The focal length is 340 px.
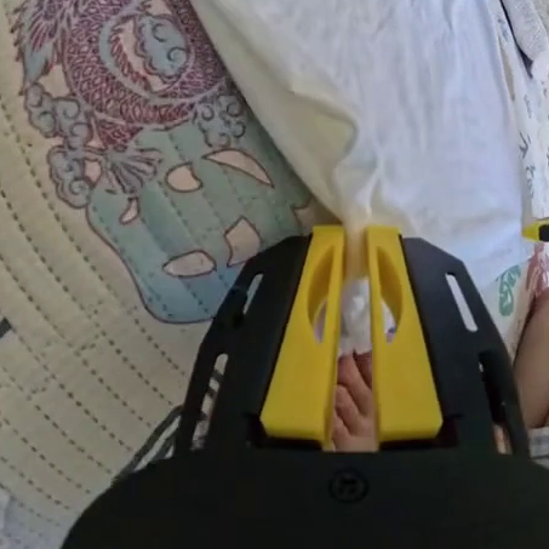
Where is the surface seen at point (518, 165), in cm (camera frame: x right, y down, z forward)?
(38.3, -16.6, 42.3)

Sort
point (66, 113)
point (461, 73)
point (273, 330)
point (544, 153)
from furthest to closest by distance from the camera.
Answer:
point (544, 153) > point (461, 73) > point (66, 113) > point (273, 330)

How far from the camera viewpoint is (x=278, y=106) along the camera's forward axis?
0.166 metres

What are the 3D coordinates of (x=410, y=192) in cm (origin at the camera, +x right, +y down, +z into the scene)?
(10.8, -6.5, 25.1)

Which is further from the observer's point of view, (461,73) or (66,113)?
(461,73)

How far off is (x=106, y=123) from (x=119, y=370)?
0.105 meters

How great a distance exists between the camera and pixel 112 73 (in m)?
0.125

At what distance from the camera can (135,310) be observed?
0.149 m

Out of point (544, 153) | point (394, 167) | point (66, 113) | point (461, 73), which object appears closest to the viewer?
point (66, 113)

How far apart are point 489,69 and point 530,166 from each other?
24.0 centimetres

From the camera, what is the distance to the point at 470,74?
1.059 ft

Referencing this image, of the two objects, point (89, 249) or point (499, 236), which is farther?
point (499, 236)

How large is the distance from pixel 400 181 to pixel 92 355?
233 millimetres

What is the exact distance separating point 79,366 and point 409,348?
133 mm

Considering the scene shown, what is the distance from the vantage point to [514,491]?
42 millimetres

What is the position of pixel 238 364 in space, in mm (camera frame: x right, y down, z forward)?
(-9, 21, 80)

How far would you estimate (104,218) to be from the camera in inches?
5.37

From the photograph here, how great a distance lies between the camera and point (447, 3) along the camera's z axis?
0.975ft

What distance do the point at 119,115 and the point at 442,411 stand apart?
15.6cm

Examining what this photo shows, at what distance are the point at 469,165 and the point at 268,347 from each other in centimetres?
34.2

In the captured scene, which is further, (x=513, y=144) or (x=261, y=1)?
(x=513, y=144)

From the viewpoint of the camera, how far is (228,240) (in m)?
0.167

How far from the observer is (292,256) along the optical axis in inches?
4.23
